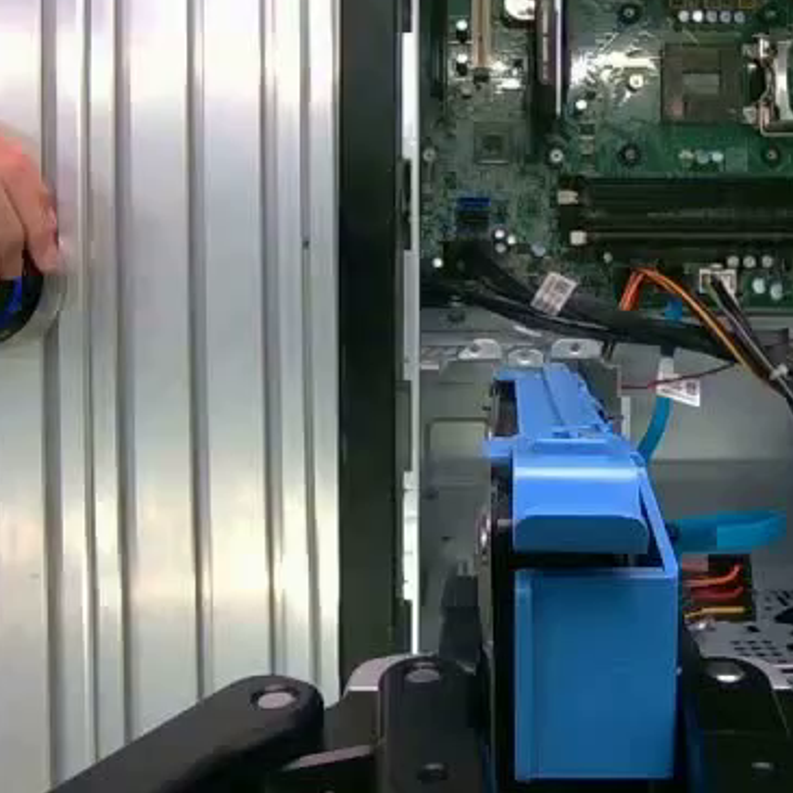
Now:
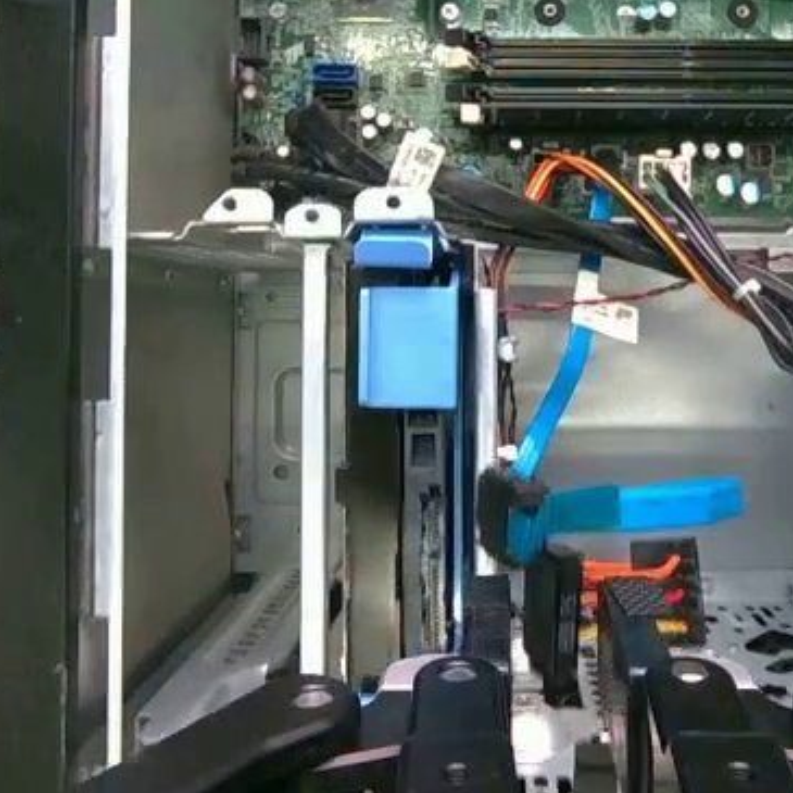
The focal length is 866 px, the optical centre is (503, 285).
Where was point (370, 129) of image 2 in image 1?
[501, 245]
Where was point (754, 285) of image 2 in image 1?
[784, 369]
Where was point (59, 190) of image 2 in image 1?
[385, 349]
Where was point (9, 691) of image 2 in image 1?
[360, 644]
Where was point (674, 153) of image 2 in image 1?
[723, 265]
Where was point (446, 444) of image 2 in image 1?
hidden
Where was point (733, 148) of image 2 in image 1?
[765, 260]
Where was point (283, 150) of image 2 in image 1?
[438, 263]
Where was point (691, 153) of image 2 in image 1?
[735, 264]
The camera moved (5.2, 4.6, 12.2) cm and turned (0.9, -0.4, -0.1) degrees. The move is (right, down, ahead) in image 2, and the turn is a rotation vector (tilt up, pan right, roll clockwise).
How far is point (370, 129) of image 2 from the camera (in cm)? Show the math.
Same point in image 1: (501, 245)
Lens distortion: small
Without the rotation = (501, 245) rotated by (-0.9, 0.4, 0.1) degrees = (507, 259)
Shift in x = 507 - 370 = 137 px
Pixels from centre = 507 - 503 = 4 px
Depth = (focal length * move right - pixels from centre * move ahead) / shift = (866 * 5.2 - 4 * 12.2) / 137 = (4503.2 - 48.8) / 137 = 4454.4 / 137 = 32.5 cm
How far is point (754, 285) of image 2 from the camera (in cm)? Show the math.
Same point in image 1: (784, 369)
Lens distortion: small
Without the rotation = (784, 369) rotated by (-0.9, 0.4, 0.1) degrees = (791, 383)
Shift in y = 383 - 285 = 98 px
Pixels from centre = 383 - 285 = 98 px
Depth = (focal length * move down - pixels from centre * move ahead) / shift = (866 * 4.6 - 98 * 12.2) / 98 = (3983.6 - 1195.6) / 98 = 2788 / 98 = 28.4 cm
